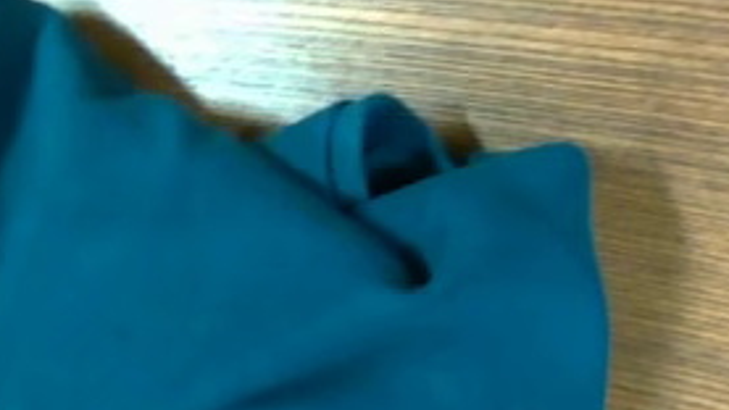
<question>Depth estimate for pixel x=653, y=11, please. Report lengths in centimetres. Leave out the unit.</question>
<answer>24</answer>
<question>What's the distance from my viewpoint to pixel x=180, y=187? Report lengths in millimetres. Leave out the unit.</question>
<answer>225</answer>
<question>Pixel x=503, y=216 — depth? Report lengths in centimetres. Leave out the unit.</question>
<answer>20</answer>
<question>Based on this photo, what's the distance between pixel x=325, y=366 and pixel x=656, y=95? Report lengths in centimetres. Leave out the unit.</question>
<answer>12</answer>
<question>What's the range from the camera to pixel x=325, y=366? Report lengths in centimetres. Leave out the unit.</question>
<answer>21</answer>
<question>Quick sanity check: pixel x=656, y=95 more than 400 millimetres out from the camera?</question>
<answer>no</answer>
